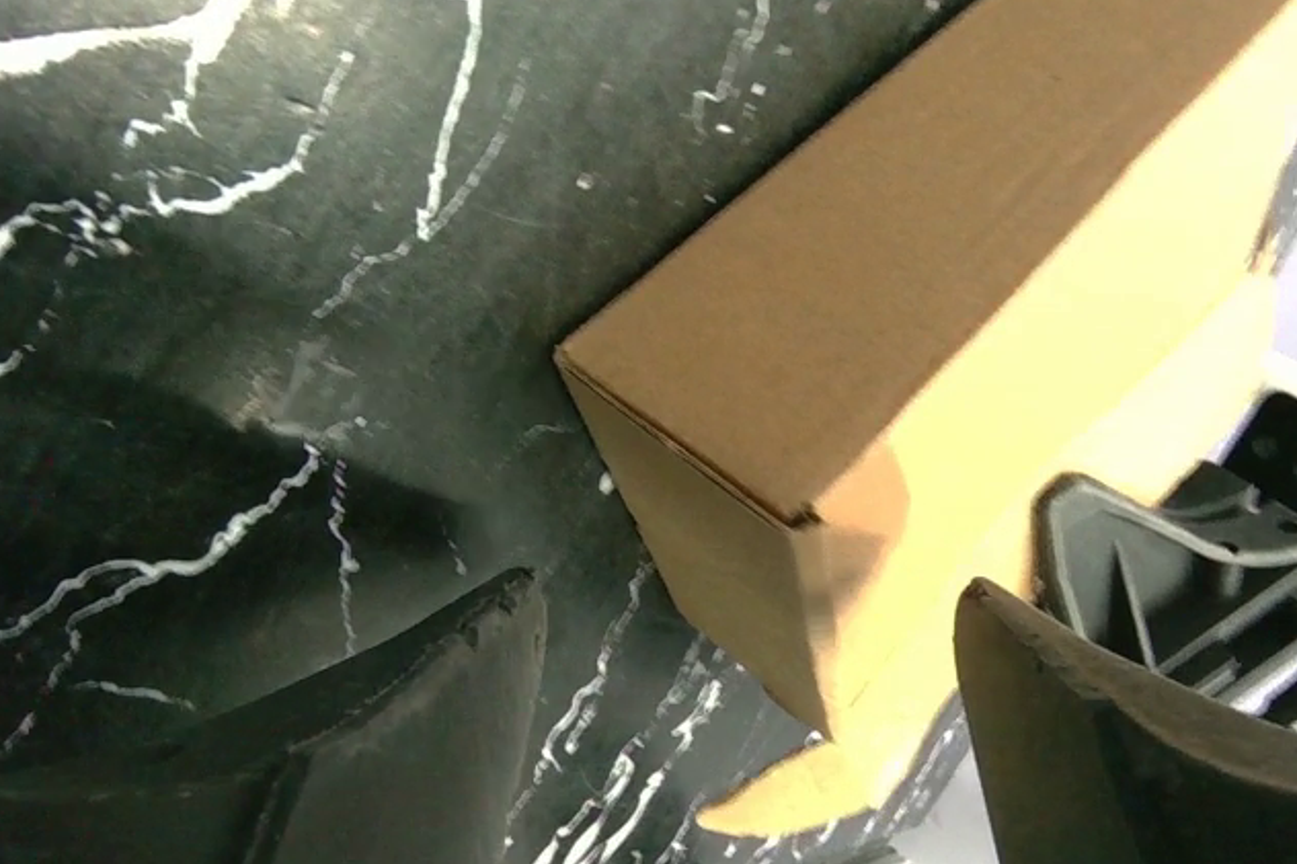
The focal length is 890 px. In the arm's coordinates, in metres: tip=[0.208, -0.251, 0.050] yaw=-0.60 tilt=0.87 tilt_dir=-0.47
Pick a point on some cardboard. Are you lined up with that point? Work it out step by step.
Cardboard: at (844, 374)
Where the gripper would land if lowered straight down: (745, 596)
Error right in the picture ≈ 0.018 m
Error up in the picture ≈ 0.037 m
Picture right, in the arm's axes = (cos(yaw), sin(yaw)) = (cos(-0.60), sin(-0.60)) = (0.825, -0.565)
Picture up, in the arm's axes = (-sin(yaw), cos(yaw)) = (0.565, 0.825)
Move = error right × picture right + error up × picture up = 0.018 × (0.825, -0.565) + 0.037 × (0.565, 0.825) = (0.036, 0.020) m
New position = tip + move = (0.208, -0.251) + (0.036, 0.020) = (0.244, -0.231) m
Distance to move = √(0.036² + 0.020²) = 0.041 m
Lined up (within 0.02 m)? 0.041 ≥ 0.02, so no
